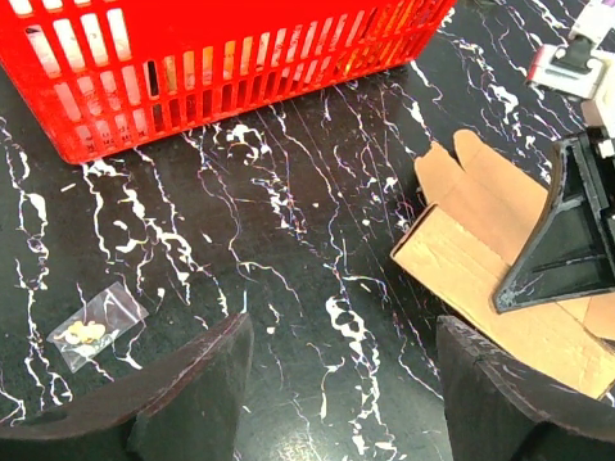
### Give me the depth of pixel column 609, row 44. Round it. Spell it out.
Sixty-seven centimetres.

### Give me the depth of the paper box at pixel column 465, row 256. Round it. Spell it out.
Thirty-five centimetres.

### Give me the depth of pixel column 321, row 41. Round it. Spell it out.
Forty-five centimetres.

